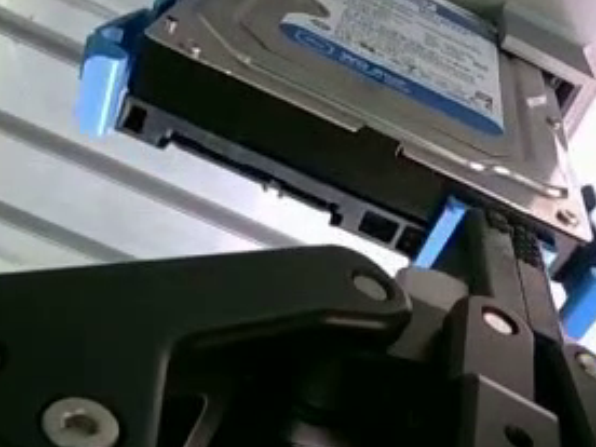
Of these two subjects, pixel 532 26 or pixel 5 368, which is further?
pixel 532 26

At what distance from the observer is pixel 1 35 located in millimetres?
349

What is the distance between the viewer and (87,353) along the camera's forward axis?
8.5cm

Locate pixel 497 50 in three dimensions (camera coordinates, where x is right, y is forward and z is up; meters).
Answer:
(0.063, 0.271, 0.054)

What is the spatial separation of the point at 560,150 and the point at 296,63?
0.076 m

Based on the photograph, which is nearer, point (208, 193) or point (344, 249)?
point (344, 249)

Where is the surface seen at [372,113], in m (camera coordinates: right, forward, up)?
(0.016, 0.184, 0.023)

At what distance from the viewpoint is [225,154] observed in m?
0.184

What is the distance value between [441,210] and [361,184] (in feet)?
0.058

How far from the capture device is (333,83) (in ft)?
0.623

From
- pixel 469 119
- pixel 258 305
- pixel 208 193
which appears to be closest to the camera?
pixel 258 305

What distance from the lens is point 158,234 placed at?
37.5 cm

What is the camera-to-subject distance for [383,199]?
0.598 feet

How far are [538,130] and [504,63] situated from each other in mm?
48

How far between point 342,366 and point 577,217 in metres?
0.093

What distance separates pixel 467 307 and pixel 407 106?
8.7 cm

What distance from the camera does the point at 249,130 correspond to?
18.1 cm

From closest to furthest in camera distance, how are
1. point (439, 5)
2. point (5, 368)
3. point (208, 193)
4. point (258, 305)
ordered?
1. point (5, 368)
2. point (258, 305)
3. point (439, 5)
4. point (208, 193)

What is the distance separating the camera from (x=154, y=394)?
8.3 centimetres

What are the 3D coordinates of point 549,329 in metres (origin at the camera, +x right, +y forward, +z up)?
(0.039, 0.128, -0.016)

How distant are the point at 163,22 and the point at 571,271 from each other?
99 millimetres

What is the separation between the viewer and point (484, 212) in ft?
0.540

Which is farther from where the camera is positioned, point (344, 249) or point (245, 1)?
point (245, 1)
